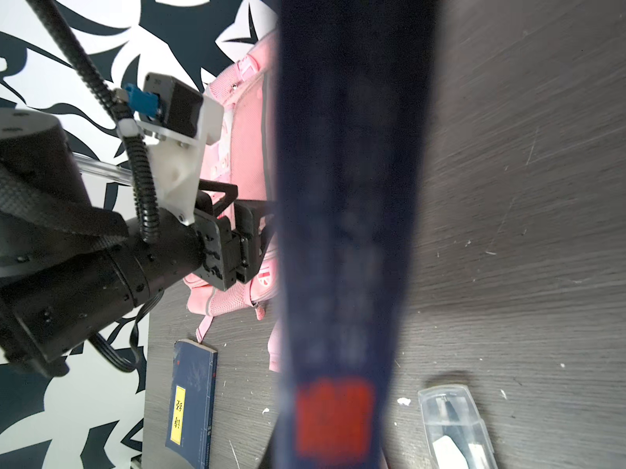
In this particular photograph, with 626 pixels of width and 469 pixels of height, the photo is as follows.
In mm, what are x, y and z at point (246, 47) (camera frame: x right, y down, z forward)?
(-119, -316, 481)

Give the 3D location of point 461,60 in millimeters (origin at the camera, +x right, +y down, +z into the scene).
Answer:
(137, -151, 240)

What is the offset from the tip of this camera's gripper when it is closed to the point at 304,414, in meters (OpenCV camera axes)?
(-0.004, 0.003, -0.010)

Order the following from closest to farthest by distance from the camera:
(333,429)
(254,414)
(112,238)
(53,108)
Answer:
(333,429) < (112,238) < (254,414) < (53,108)

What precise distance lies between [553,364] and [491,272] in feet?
0.215

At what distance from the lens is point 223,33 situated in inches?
18.07

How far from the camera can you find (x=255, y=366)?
390mm

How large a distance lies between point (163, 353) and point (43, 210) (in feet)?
2.088

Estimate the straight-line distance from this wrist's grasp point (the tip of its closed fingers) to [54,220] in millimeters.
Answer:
135

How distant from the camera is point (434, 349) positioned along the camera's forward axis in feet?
0.733

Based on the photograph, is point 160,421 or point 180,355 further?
point 160,421

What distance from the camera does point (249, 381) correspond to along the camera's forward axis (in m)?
0.395

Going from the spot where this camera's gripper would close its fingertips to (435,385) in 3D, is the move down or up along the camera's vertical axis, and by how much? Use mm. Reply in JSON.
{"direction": "down", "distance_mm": 69}

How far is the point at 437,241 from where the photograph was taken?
23.4cm

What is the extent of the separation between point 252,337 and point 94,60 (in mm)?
556

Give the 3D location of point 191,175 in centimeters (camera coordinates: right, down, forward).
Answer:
(-8.4, -3.8, 18.4)

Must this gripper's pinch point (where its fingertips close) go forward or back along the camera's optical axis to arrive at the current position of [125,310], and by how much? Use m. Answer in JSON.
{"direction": "forward", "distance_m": 0.076}

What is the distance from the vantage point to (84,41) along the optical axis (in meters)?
0.469

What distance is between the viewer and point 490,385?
19.3 centimetres

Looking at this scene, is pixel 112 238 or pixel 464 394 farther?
pixel 464 394

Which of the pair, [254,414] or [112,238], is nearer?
[112,238]

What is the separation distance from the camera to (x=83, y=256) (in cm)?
15.1

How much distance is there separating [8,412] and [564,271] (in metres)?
0.960

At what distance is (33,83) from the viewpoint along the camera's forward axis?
1.750ft

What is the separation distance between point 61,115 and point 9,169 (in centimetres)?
70.2

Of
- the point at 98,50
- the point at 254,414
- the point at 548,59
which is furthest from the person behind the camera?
the point at 98,50

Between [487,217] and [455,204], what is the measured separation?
1.08 inches
